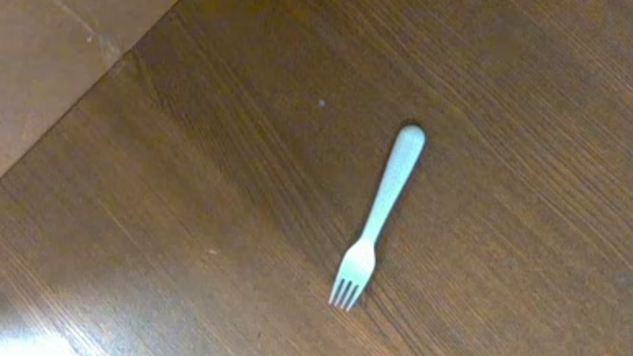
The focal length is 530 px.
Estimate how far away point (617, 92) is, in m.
0.434
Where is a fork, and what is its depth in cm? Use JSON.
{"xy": [358, 260], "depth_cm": 43.8}
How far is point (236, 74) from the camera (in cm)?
46.9
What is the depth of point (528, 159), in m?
0.436
